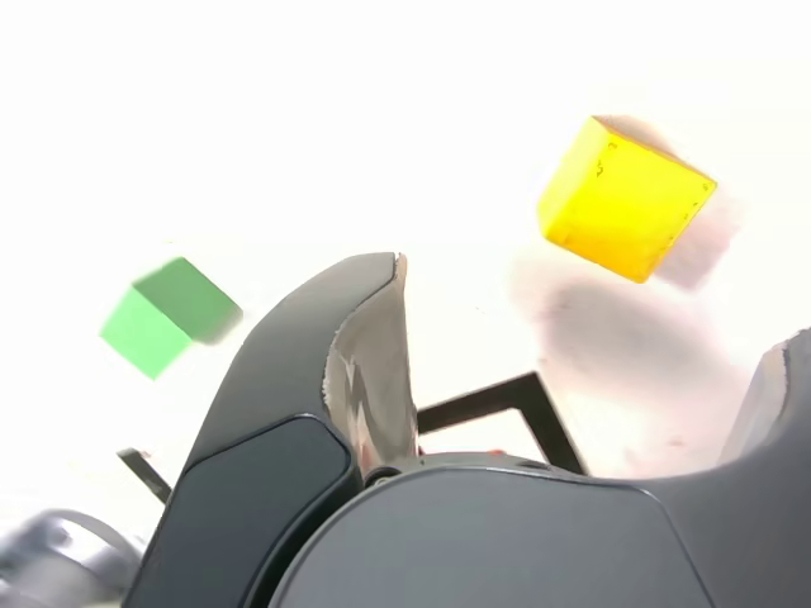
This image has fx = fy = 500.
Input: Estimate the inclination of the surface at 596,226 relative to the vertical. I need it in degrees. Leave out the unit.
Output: 88
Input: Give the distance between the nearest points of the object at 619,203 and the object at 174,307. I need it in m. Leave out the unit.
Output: 0.160
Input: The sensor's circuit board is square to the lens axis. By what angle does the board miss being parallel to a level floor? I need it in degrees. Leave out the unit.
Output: 29
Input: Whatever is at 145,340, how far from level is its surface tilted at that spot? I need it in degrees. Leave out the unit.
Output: 2
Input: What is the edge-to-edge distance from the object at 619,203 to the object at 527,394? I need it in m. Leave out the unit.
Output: 0.080
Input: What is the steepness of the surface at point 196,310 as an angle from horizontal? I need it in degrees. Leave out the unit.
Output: 87
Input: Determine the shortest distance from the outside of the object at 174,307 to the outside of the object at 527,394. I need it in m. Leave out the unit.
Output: 0.109
